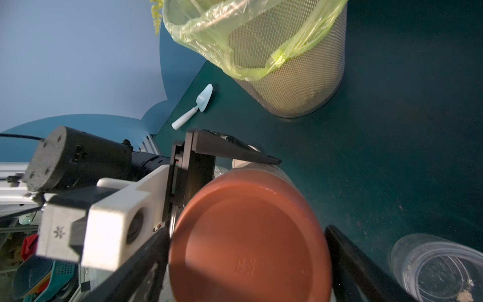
Aligning with the empty jar. Lateral correction? Vertical correction? [millimetres] No need to be exact. -> right 262, down 151
In this image, is the lid less than 33 mm from the tips of the fingers? -> Yes
How far forward, along the gripper's axis, is the empty jar from the tips of the jaws? [millimetres] No need to be exact. -> 73
